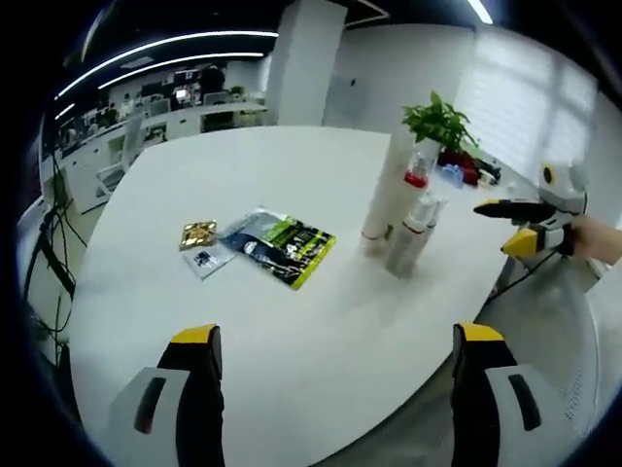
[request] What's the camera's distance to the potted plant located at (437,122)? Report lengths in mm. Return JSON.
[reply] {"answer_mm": 822}
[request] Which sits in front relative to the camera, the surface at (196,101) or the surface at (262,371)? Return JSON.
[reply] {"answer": "surface at (262,371)"}
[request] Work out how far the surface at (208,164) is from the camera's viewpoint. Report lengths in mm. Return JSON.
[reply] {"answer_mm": 484}
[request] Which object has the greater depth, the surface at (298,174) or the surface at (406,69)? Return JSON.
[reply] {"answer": "surface at (406,69)"}
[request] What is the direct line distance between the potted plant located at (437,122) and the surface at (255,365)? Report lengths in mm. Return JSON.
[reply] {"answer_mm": 1153}
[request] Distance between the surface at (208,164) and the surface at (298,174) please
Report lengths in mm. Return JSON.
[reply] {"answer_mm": 274}
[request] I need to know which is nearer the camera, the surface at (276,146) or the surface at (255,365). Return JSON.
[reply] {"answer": "surface at (255,365)"}
